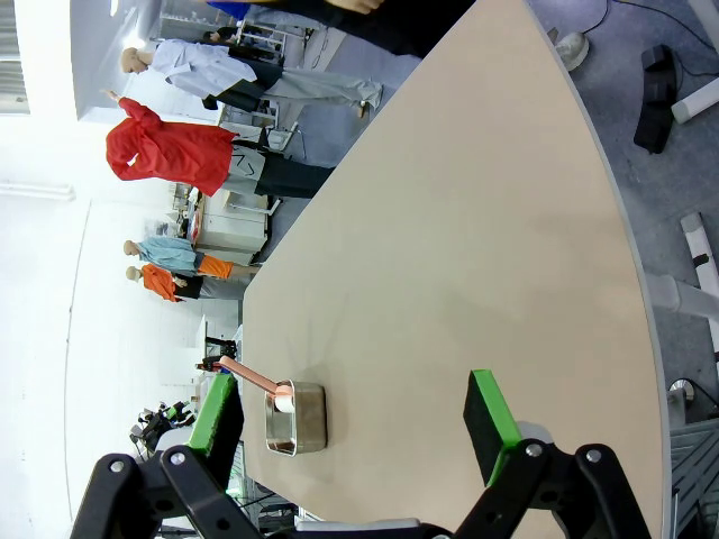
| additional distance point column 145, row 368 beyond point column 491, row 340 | 3671 mm |
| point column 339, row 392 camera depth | 588 mm |
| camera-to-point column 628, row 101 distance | 927 mm |
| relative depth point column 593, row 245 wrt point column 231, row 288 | -3955 mm |
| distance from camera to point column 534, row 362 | 291 mm |
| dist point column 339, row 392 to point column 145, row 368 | 4248 mm |
